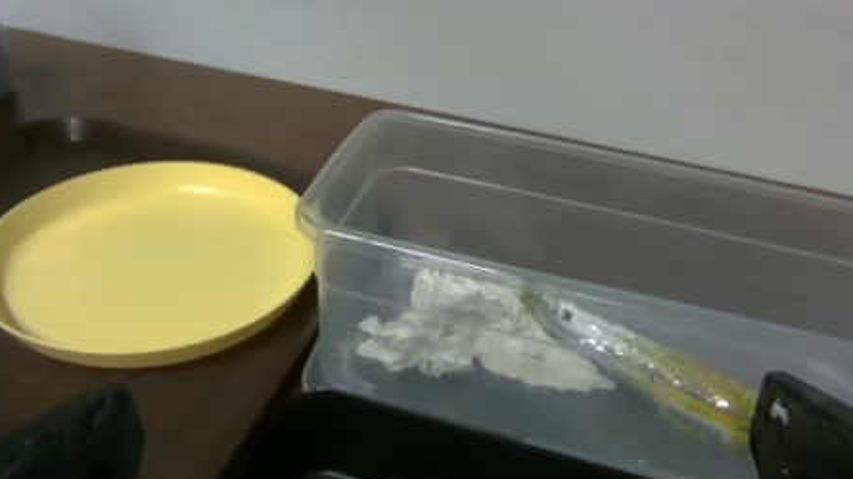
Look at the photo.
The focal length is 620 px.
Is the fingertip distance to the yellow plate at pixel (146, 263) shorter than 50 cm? yes
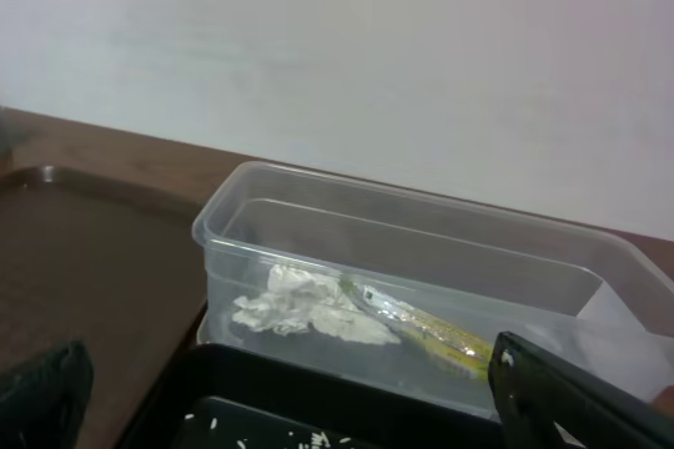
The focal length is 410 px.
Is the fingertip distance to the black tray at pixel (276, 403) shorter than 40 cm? yes
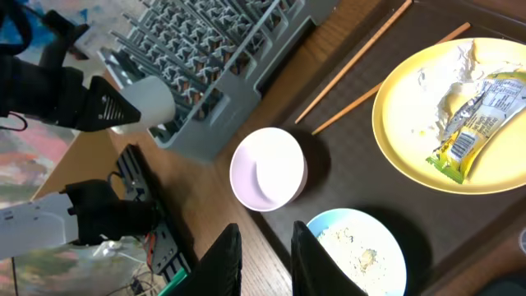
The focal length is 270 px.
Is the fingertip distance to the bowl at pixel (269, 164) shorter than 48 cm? yes
